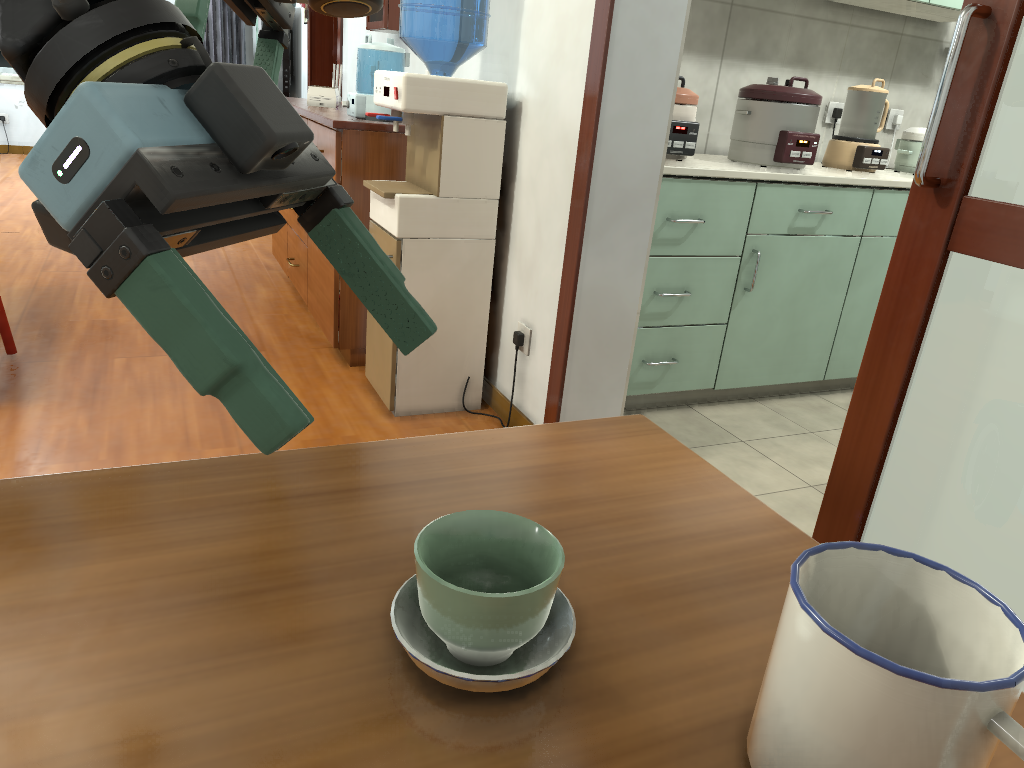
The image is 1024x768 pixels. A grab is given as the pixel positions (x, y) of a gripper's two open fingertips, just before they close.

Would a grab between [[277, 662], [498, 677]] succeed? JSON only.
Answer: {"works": false, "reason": "slips"}

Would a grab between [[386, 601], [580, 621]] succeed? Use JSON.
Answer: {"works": true}

